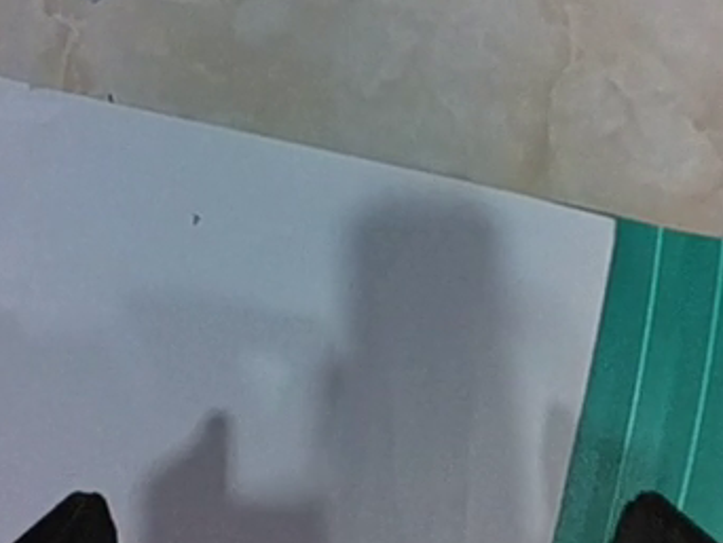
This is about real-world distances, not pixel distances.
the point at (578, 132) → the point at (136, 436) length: 14.0 cm.
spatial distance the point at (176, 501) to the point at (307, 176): 8.8 cm.
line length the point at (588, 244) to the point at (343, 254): 6.4 cm.
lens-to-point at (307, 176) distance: 17.8 cm.
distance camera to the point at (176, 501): 17.0 cm.
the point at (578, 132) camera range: 18.8 cm.
